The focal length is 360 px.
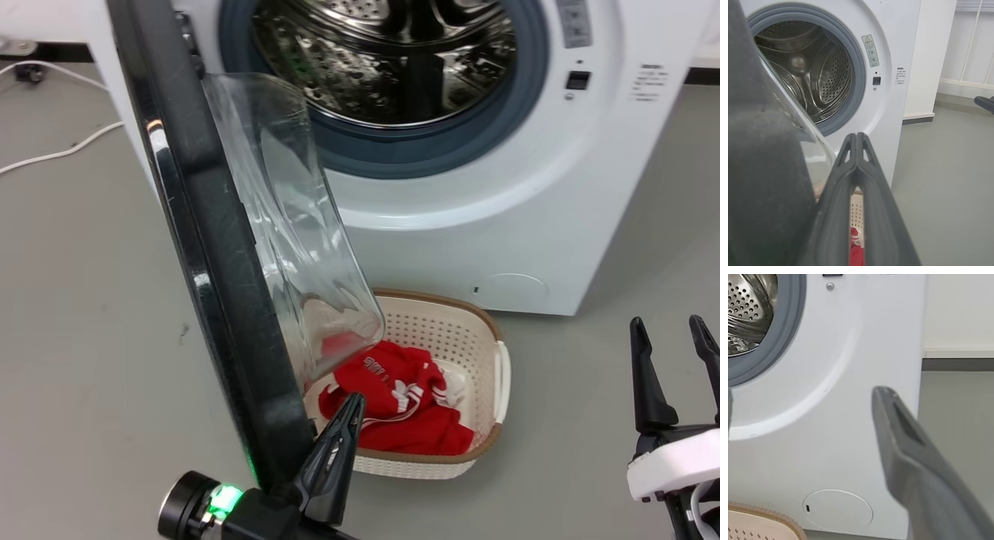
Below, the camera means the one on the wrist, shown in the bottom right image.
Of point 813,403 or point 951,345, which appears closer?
point 813,403

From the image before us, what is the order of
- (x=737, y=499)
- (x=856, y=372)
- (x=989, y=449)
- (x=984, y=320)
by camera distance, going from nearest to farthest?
1. (x=856, y=372)
2. (x=737, y=499)
3. (x=989, y=449)
4. (x=984, y=320)

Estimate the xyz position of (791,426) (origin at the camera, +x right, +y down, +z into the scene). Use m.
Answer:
(-0.098, 0.027, 0.498)

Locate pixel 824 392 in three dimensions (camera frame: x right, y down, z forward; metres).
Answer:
(-0.048, -0.018, 0.461)

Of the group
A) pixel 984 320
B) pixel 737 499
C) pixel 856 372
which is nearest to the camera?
pixel 856 372

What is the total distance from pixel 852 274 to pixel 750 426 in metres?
0.27

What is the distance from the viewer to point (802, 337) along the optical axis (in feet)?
1.43

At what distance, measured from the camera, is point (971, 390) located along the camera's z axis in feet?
3.43

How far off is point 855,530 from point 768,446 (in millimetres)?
221

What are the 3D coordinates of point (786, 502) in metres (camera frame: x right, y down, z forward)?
(-0.127, 0.160, 0.599)

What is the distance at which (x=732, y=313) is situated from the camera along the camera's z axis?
0.81 meters

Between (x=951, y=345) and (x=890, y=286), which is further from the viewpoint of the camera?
(x=951, y=345)

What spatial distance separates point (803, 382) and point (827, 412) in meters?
0.05

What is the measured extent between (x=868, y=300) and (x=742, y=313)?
20.82 inches

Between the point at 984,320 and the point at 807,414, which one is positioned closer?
the point at 807,414

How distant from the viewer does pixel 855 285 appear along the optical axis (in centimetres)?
39.0

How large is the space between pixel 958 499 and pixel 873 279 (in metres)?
0.32

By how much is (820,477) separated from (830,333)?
0.779 feet

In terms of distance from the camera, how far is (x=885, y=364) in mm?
431

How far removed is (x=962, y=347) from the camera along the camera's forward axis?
106.5 cm

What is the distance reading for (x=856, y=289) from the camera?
1.284 ft

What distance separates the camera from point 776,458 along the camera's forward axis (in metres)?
0.54

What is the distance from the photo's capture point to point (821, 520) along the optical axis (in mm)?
621
